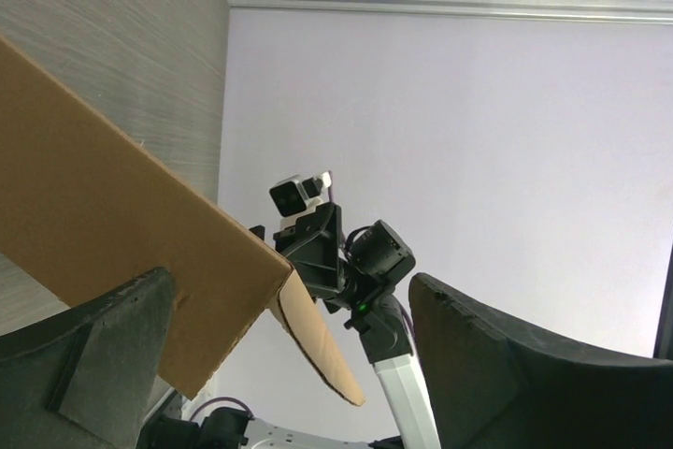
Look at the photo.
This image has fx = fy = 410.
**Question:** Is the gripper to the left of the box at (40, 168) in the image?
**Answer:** No

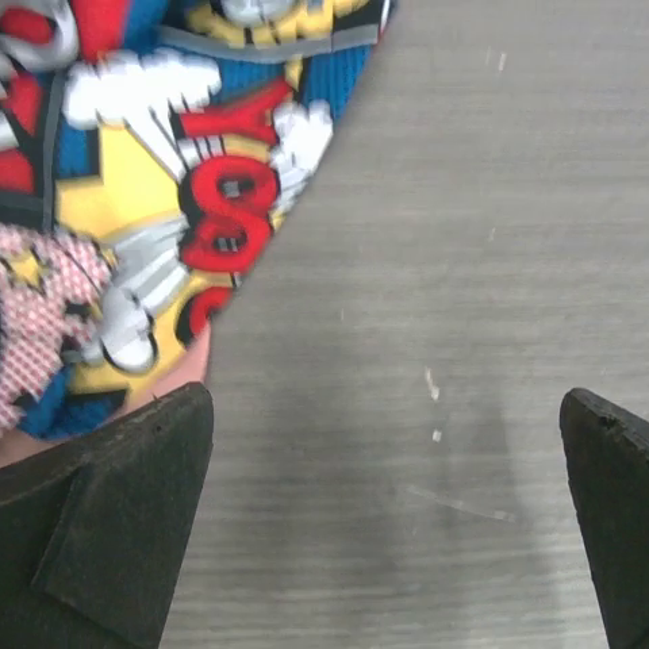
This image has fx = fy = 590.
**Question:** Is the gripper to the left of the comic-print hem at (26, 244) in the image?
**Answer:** No

